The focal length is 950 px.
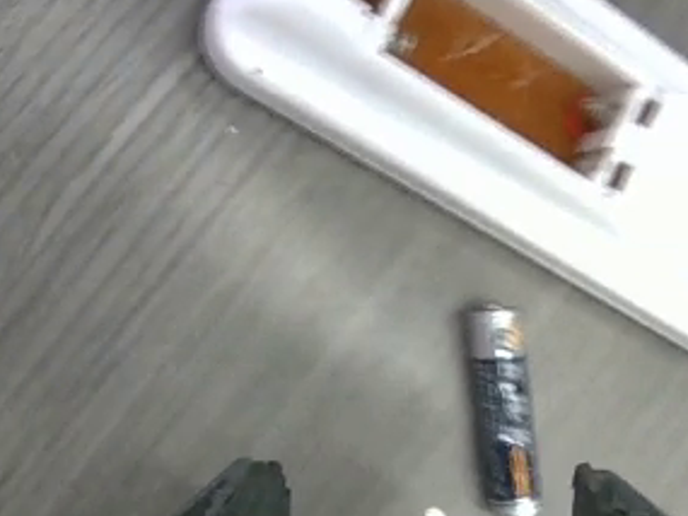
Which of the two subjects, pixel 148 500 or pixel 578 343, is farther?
pixel 578 343

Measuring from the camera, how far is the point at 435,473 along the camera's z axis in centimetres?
18.4

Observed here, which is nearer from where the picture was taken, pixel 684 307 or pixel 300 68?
pixel 300 68

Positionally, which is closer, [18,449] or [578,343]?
[18,449]

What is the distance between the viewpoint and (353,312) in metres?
0.181

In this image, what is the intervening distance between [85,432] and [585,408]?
99 mm

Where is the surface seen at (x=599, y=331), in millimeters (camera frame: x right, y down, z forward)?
(54, 15, 196)

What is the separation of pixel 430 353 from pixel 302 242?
0.033 metres

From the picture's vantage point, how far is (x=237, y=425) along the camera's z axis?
0.569 ft

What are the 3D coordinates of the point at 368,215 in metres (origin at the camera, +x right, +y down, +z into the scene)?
(0.005, -0.008, 0.183)

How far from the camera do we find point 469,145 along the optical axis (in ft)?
0.554

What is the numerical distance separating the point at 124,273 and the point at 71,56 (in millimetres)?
37

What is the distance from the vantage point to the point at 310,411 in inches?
6.98

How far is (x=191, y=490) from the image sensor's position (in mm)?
171

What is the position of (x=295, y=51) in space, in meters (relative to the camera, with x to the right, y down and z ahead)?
(-0.007, -0.033, 0.162)

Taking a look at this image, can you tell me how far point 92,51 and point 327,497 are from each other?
0.292ft

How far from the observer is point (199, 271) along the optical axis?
0.173 meters

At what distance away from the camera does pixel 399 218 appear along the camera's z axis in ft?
0.605

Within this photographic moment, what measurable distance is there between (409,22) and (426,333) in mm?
58

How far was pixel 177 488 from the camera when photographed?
0.557 feet
